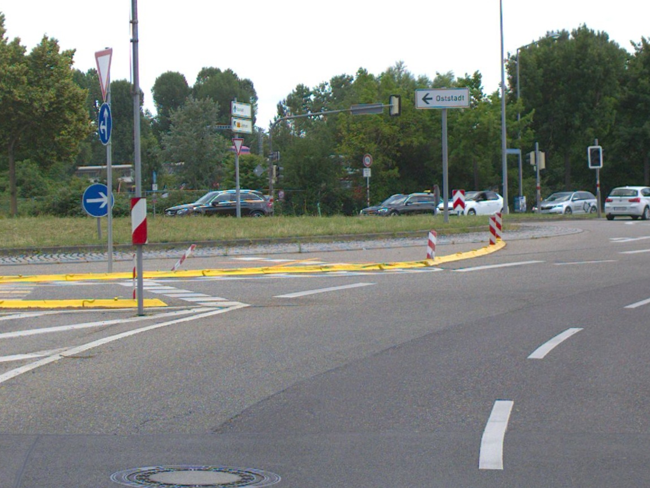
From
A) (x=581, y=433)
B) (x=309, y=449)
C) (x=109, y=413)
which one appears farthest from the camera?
(x=109, y=413)

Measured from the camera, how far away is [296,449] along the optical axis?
35.4 feet

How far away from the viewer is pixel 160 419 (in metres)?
12.2

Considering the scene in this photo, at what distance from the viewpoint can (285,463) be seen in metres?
10.3

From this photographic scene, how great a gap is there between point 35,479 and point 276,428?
2428 mm

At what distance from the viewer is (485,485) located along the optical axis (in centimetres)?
971

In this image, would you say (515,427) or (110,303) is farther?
(110,303)

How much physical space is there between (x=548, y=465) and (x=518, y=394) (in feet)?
10.8

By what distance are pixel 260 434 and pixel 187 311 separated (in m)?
9.55

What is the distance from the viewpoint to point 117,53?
1086 inches

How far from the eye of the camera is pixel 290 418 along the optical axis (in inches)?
478

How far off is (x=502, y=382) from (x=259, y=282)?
11542mm

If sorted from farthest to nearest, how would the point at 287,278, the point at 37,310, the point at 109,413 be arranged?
the point at 287,278 → the point at 37,310 → the point at 109,413

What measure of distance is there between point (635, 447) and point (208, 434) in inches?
97.2

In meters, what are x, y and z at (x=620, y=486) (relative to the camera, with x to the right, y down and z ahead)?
(1.46, 1.19, 9.72)

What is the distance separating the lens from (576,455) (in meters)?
10.8

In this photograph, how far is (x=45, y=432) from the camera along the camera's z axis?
37.3 feet

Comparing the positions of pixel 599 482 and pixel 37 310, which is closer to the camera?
pixel 599 482

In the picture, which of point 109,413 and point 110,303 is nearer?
point 109,413

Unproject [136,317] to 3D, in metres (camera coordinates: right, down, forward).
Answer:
(-1.97, 0.76, 20.31)

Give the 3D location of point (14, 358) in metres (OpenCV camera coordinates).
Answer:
(-2.54, 0.93, 15.80)

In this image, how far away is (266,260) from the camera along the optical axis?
31.2 metres

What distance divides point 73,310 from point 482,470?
11.4 metres
